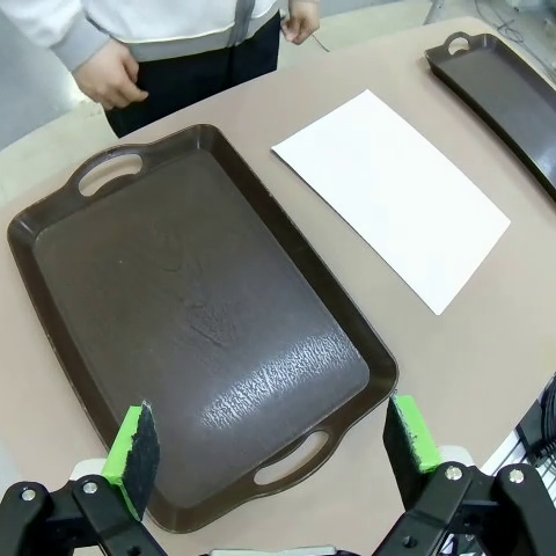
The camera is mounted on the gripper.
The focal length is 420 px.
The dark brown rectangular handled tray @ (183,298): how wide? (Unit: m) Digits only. 0.289
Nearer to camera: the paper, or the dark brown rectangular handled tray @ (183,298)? dark brown rectangular handled tray
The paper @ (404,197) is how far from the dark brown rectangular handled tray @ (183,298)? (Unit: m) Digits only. 0.317
